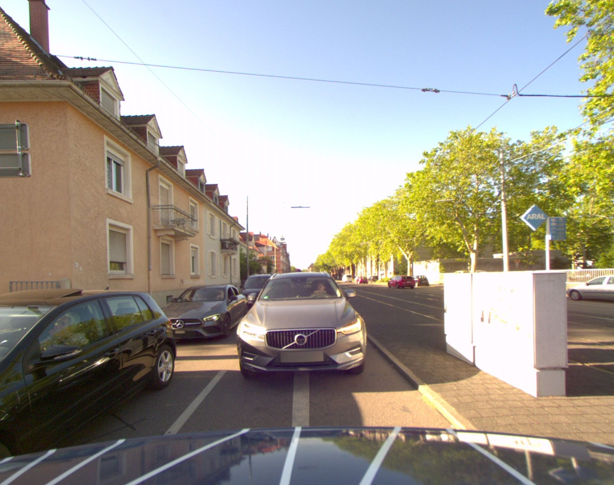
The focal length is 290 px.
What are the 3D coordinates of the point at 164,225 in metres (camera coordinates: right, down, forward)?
(-7.86, -0.91, 16.14)

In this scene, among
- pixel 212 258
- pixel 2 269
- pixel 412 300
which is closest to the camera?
pixel 2 269

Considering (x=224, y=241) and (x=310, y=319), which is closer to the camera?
(x=310, y=319)

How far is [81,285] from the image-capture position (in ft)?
30.9

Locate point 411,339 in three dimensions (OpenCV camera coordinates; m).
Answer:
(2.48, 2.33, 6.87)

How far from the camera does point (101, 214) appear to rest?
10.8 metres

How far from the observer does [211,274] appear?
78.5 feet

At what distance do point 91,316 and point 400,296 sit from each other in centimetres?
1915

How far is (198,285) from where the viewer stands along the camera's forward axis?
20.2 m

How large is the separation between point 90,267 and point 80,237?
3.53 ft

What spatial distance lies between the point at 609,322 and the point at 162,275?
58.7 ft

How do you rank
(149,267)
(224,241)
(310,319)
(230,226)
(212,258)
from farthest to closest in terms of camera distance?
(230,226)
(224,241)
(212,258)
(149,267)
(310,319)

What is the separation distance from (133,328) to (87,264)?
26.5ft

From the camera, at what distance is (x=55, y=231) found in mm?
9070

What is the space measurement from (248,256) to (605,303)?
32.9m

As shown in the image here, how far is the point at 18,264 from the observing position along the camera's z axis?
29.3ft

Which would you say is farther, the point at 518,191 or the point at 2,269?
the point at 518,191

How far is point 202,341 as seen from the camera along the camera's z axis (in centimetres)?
673

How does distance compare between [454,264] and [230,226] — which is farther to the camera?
[454,264]

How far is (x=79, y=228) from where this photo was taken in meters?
9.62

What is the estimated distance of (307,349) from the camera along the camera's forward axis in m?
3.60

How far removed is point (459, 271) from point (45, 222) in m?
40.9

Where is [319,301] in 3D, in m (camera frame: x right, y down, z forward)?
(0.23, 1.14, 5.51)
